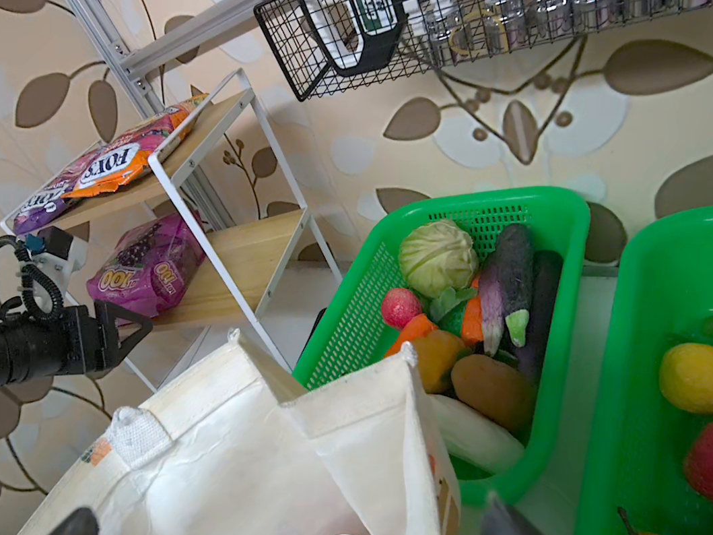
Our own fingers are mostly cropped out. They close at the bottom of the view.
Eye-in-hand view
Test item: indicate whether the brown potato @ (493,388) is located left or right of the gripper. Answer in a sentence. Compared with the jaws, the brown potato @ (493,388) is off to the right.
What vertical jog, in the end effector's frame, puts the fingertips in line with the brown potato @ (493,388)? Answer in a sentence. The TCP, moving up or down in the gripper's own frame to center on the brown potato @ (493,388), needs to go 7.6 inches down.
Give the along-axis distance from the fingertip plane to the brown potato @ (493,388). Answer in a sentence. The brown potato @ (493,388) lies ahead of the gripper tips, along the gripper axis, by 10.7 inches.
